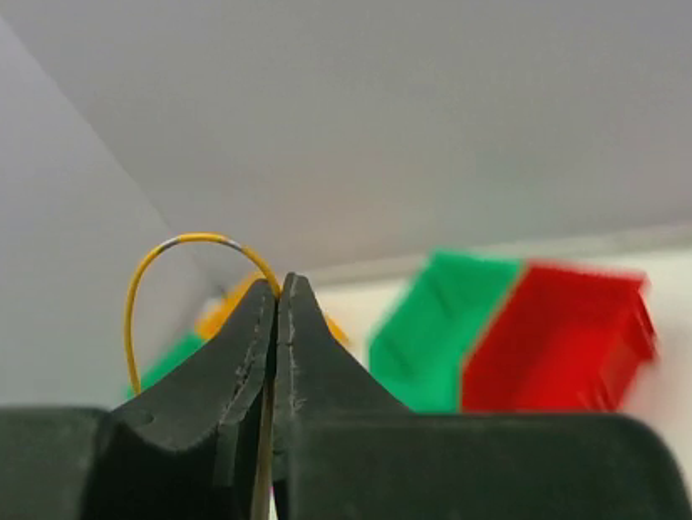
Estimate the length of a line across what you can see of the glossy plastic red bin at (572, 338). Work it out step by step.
Physical size ≈ 13.9 cm
Edge pixels: (483, 338), (654, 338)
Size in the image = 654 - 483 = 171 px
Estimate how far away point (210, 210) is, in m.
1.041
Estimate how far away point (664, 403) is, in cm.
55.5
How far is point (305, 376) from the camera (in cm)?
8.9
